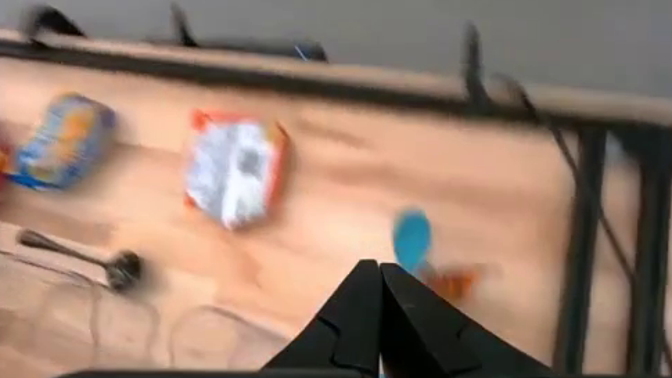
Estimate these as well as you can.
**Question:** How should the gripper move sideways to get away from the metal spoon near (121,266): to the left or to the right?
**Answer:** Right.

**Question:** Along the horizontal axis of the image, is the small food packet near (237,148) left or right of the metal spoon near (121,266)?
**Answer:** Right.

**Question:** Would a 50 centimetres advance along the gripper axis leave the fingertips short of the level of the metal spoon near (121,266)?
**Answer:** No.

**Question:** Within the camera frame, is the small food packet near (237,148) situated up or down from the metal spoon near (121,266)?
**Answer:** Up.

